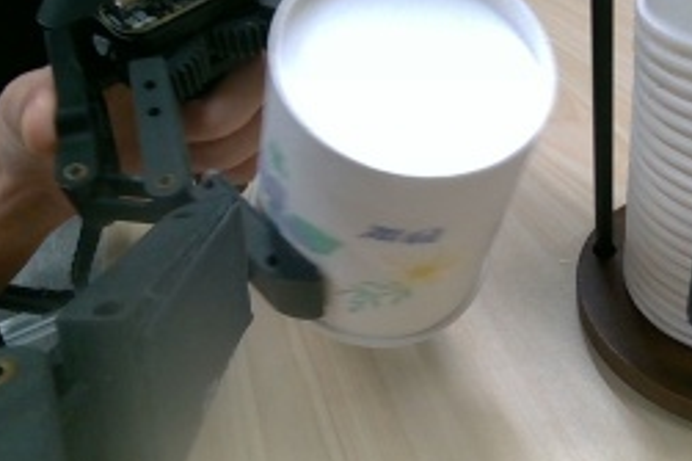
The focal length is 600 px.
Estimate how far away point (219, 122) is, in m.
0.195
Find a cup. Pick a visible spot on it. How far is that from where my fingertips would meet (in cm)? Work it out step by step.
Where the fingertips would meet: pixel (462, 224), depth ≈ 11.2 cm
Cup: pixel (406, 136), depth ≈ 10.5 cm
Forward = object depth - fingertip depth = 10.5 - 11.2 = -0.7 cm
Right of the fingertips ≈ -1.0 cm
Down from the fingertips ≈ -1.6 cm
Straight-line distance = √(forward² + right² + down²) = √((-0.7)² + (-1.0)² + (-1.6)²) = 2.0 cm
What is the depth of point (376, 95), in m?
0.108
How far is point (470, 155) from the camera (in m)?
0.105
